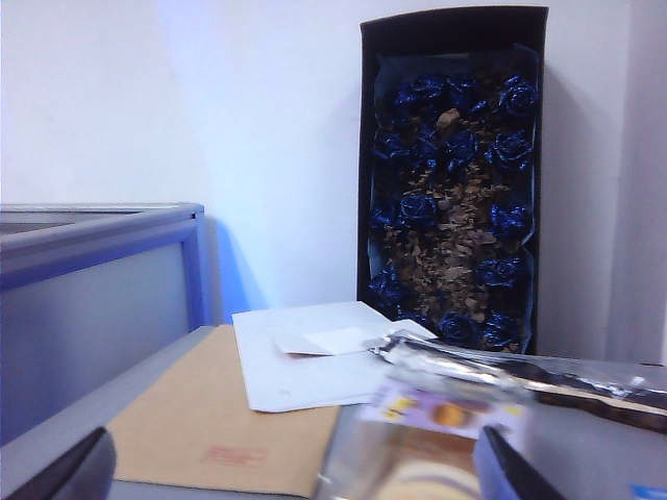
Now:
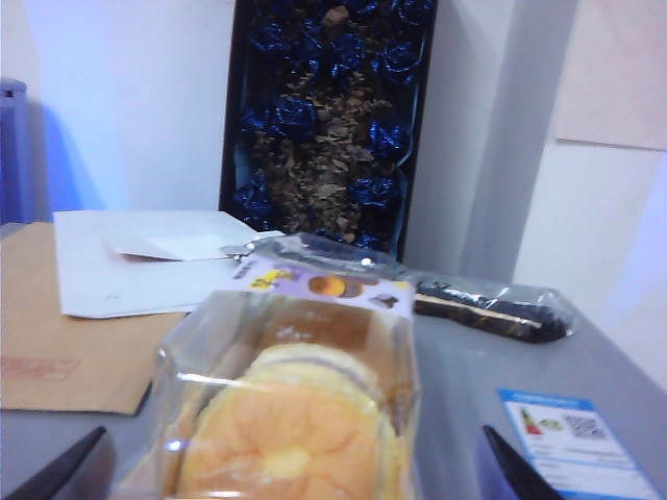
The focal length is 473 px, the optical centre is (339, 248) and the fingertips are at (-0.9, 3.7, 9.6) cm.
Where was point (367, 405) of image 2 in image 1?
out of view
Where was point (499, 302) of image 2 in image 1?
[632, 392]
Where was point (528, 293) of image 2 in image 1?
[662, 380]
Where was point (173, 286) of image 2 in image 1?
[328, 381]
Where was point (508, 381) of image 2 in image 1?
[642, 477]
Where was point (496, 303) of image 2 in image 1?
[628, 393]
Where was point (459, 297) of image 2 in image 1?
[591, 386]
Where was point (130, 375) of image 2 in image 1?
[304, 464]
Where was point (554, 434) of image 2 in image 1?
out of view
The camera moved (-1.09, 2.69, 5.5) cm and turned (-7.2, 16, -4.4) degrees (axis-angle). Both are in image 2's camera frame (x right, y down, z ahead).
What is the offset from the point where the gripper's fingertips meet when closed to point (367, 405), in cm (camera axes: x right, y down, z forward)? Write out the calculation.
Same point in image 1: out of view, so can't triangulate
Depth ≈ 12.5 cm
Right of the camera = (x − centre x) × depth / focal length = (367 − 339) × 12.5 / 473 = 0.7 cm
Down from the camera = (y − centre y) × depth / focal length = (405 − 248) × 12.5 / 473 = 4.1 cm
From the fingertips = (right, down, depth) − fingertips = (0.7, 4.1, 12.5) − (-0.9, 3.7, 9.6) = (1.6, 0.4, 2.9) cm
If I closed now, would that point be between the fingertips? no
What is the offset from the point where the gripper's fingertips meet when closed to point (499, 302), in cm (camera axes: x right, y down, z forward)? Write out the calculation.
Same point in image 1: (632, 392)
Lens distortion: small
With the camera's turn undone = (632, 392) rotated by (7.2, -16, 4.4) degrees = (459, 331)
Disparity in x = 459 − 499 = -40 px
Pixels from centre = 459 − 339 = 120 px
Depth = (focal length × move right − pixels from centre × move ahead) / disparity = (473 × (-1.09) − 120 × 5.5) / (-40) = (-515.57 − 660) / (-40) = -1175.57 / (-40) = 29.4 cm
Right of the camera = (x − centre x) × depth / focal length = (499 − 339) × 29.4 / 473 = 9.9 cm
Down from the camera = (y − centre y) × depth / focal length = (302 − 248) × 29.4 / 473 = 3.4 cm
From the fingertips = (right, down, depth) − fingertips = (9.9, 3.4, 29.4) − (-0.9, 3.7, 9.6) = (10.8, -0.3, 19.8) cm
If I closed now, would that point be between the fingertips? no
